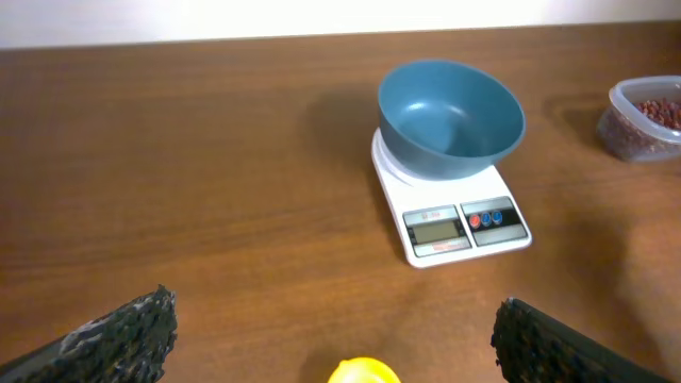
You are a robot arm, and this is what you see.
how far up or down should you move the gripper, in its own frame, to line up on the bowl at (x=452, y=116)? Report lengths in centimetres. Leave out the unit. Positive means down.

4.0

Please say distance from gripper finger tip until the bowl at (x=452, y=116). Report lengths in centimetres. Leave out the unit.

41.9

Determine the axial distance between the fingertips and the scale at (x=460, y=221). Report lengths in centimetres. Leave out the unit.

27.1

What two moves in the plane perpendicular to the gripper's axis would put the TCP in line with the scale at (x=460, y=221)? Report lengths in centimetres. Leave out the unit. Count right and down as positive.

13.7, 13.3

